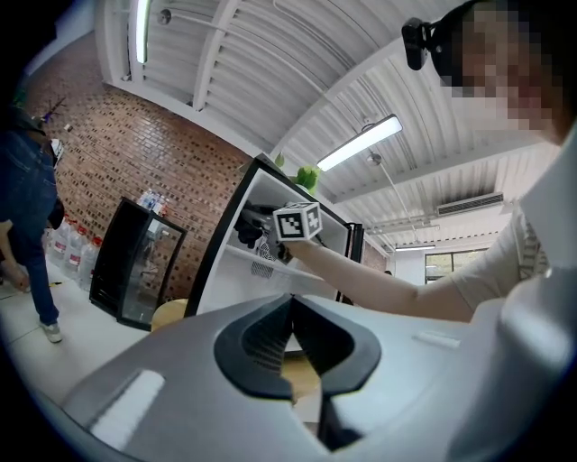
(1) From the camera's point of view, how much farther is the point at (396, 214) than the point at (176, 192) (cm)? Answer in a sentence.
Solution: The distance from the camera to the point at (396, 214) minus the distance to the point at (176, 192) comes out to 155.1 cm.
(2) From the camera's point of view, how much farther is the point at (198, 154) than the point at (226, 275) (cm)? Answer in a sentence.
Solution: The distance from the camera to the point at (198, 154) minus the distance to the point at (226, 275) comes out to 114.9 cm.
(3) From the camera's point of view, how much farther is the point at (225, 109) than the point at (288, 304) (cm)? Answer in a sentence.
Solution: The distance from the camera to the point at (225, 109) minus the distance to the point at (288, 304) comes out to 154.6 cm.
